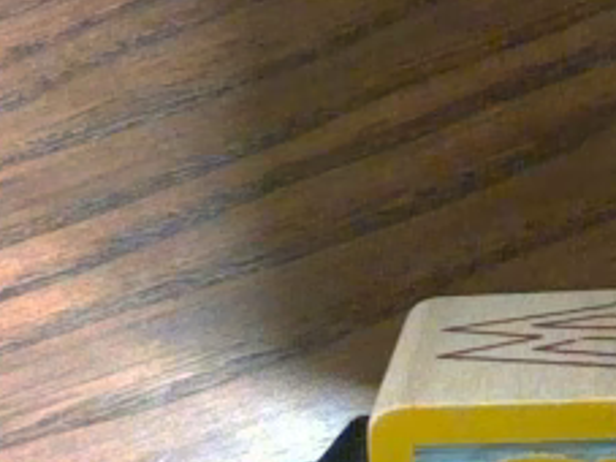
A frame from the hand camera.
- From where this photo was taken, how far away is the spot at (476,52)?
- About 9.9 centimetres.
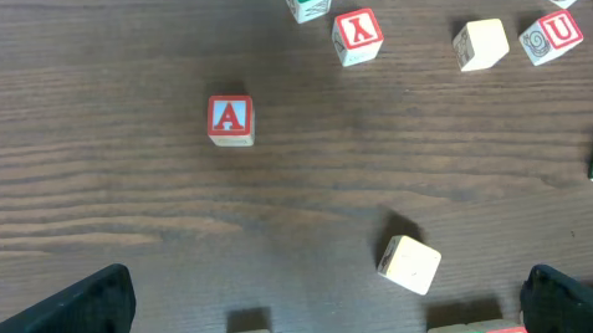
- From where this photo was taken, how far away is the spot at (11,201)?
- About 30.6 centimetres.
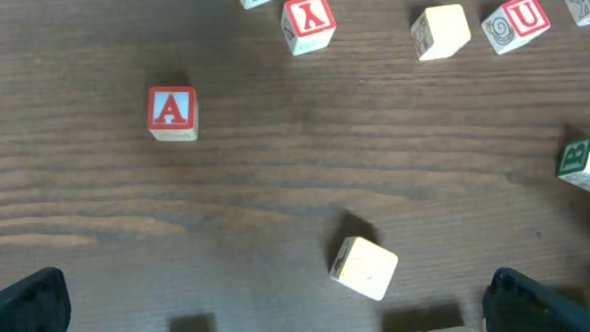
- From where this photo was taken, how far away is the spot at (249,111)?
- About 31.8 centimetres.
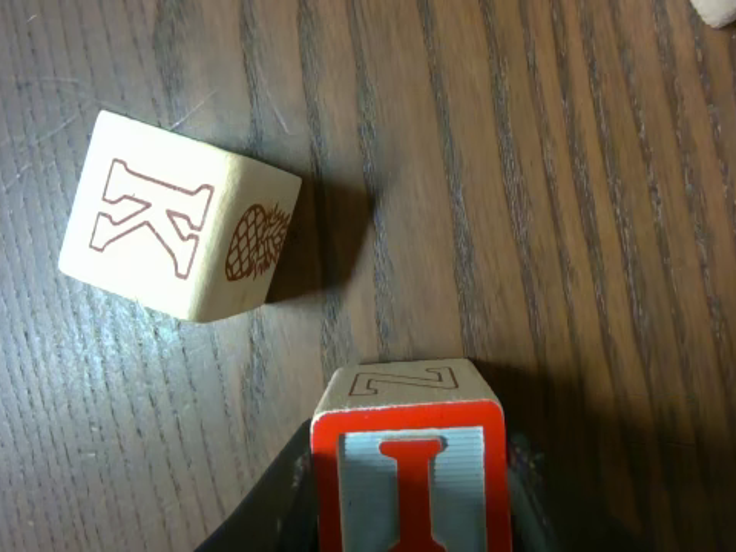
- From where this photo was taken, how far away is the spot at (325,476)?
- About 7.7 centimetres.
